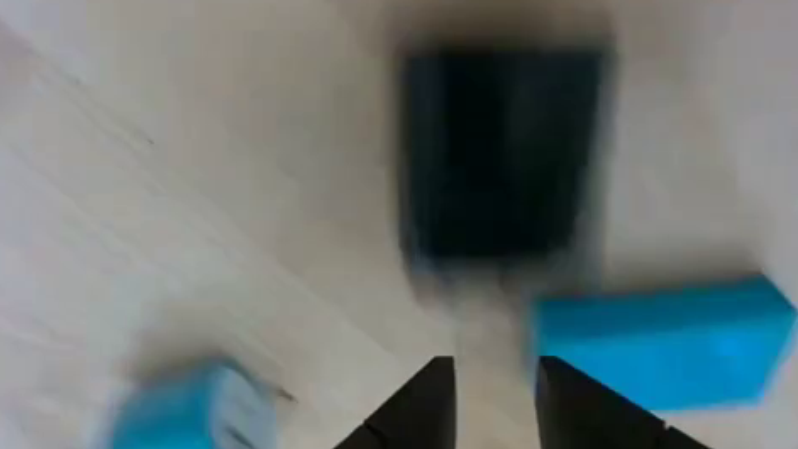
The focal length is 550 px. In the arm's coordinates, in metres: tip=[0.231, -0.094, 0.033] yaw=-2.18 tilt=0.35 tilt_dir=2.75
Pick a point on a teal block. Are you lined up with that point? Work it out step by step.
Teal block: at (670, 339)
Spot straight below the gripper: (477, 275)
Error right in the image: about 0.043 m
Error up in the image: about -0.005 m
Image right, in the arm's axes = (cos(yaw), sin(yaw)) = (cos(-2.18), sin(-2.18)) = (-0.572, -0.820)
Image up, in the arm's axes = (-sin(yaw), cos(yaw)) = (0.820, -0.572)
Move = error right * image right + error up * image up = 0.043 * (-0.572, -0.820) + (-0.005) * (0.820, -0.572) = (-0.029, -0.032) m
New position = tip + move = (0.231, -0.094) + (-0.029, -0.032) = (0.202, -0.126) m
Distance to move = sqrt((-0.029)^2 + (-0.032)^2) = 0.043 m
Lined up (within 0.02 m)? 0.043 >= 0.02, so no
